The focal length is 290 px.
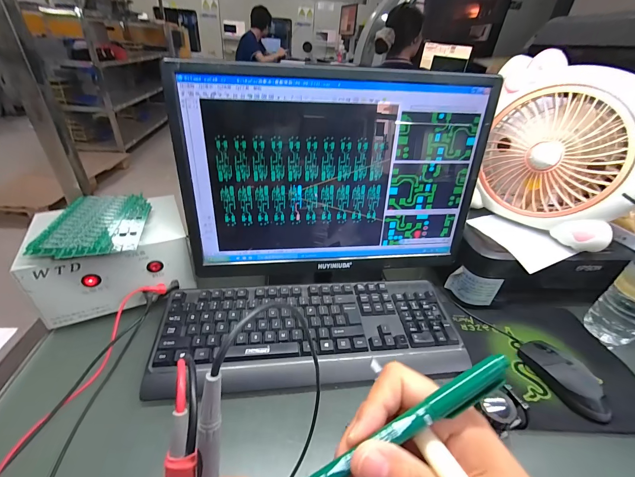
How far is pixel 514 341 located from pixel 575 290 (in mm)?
162

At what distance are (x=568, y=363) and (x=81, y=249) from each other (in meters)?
0.662

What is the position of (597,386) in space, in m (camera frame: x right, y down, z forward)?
(0.367, 0.194, 0.384)

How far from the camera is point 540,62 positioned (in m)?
0.440

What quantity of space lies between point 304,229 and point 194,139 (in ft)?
1.340

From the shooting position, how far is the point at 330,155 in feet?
1.346

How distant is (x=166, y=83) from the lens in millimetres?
343

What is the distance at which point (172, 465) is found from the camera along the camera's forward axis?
0.439 feet

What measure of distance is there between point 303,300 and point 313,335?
6.3cm

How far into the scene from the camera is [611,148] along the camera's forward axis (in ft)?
1.353

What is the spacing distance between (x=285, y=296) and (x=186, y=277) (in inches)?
6.67

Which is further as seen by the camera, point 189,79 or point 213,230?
point 213,230

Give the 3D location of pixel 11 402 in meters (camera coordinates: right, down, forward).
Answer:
(-0.371, 0.199, 0.354)

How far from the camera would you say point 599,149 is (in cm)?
42.5

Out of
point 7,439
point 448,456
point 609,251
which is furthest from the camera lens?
point 609,251

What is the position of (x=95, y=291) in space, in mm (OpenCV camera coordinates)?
(-325, 77, 426)

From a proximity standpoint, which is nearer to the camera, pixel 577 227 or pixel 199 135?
pixel 199 135

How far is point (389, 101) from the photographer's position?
0.391 metres

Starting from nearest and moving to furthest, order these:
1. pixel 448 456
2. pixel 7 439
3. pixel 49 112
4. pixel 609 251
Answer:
pixel 448 456 < pixel 7 439 < pixel 49 112 < pixel 609 251

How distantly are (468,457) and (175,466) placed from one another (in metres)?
0.140

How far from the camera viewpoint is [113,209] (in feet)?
1.489

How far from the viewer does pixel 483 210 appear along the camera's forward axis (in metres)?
0.560

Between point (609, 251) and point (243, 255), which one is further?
point (609, 251)
